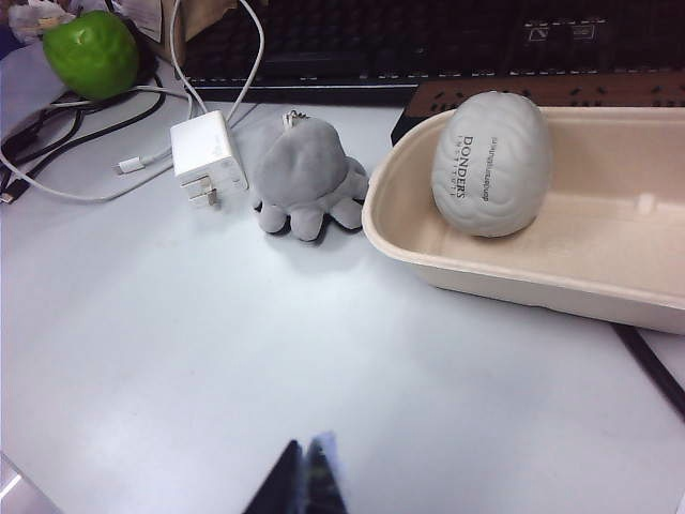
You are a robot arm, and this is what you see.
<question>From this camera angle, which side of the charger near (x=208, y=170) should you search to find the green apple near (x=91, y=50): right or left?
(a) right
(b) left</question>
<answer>b</answer>
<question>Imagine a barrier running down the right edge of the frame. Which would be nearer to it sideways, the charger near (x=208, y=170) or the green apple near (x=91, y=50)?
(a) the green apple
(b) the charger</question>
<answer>b</answer>
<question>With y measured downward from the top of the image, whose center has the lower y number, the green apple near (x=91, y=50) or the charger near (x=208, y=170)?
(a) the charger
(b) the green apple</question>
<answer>b</answer>
